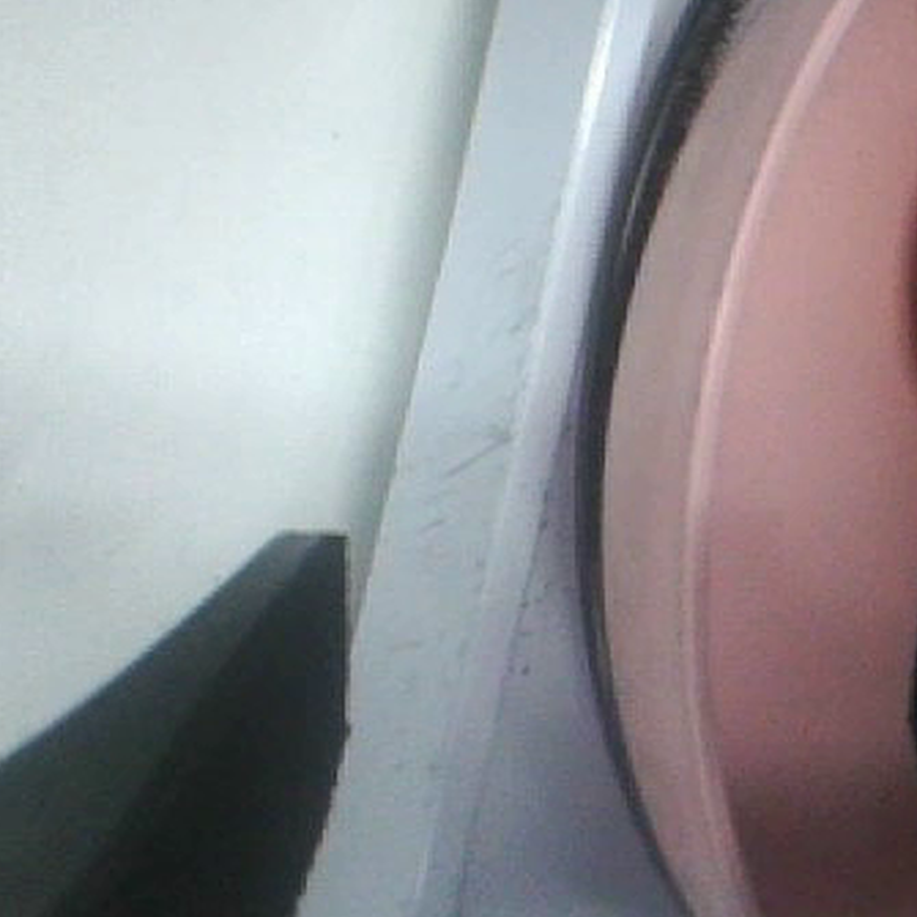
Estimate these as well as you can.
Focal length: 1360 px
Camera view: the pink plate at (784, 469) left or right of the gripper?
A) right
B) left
A)
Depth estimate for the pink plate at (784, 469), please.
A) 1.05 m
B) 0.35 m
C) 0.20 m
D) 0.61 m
C)
